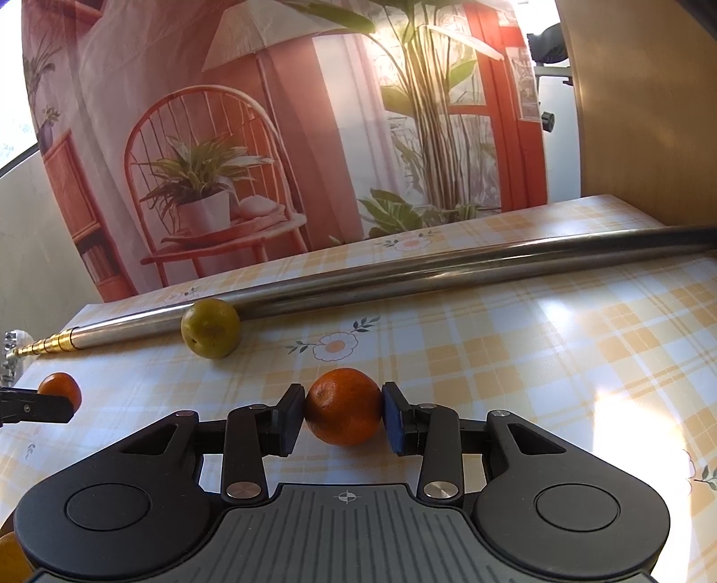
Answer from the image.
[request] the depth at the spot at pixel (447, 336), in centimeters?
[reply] The camera sees the spot at pixel (447, 336) at a depth of 20.8 cm.
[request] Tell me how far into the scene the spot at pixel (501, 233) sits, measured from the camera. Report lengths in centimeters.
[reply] Along the camera's viewing axis, the spot at pixel (501, 233) is 31.7 cm out.
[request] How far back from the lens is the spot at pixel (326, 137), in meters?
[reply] The spot at pixel (326, 137) appears at a camera distance of 0.567 m.
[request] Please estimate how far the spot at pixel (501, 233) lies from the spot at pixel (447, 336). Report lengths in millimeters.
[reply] The straight-line distance between the spot at pixel (501, 233) and the spot at pixel (447, 336) is 177 mm.
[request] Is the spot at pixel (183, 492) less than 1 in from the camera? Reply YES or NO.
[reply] NO
